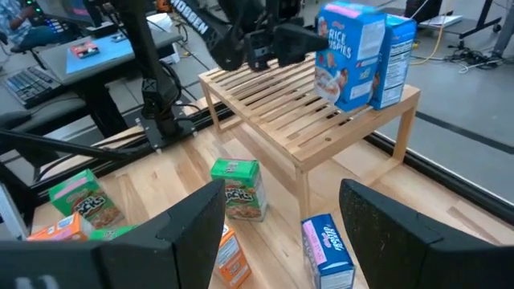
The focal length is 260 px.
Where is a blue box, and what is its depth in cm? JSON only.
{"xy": [389, 77], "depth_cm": 36.5}
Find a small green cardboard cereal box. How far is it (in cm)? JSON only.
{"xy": [77, 196], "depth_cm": 46.4}
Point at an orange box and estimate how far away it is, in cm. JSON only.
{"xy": [72, 228], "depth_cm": 38.4}
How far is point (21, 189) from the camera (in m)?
0.579
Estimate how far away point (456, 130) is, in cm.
178.2
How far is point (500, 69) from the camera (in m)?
2.260
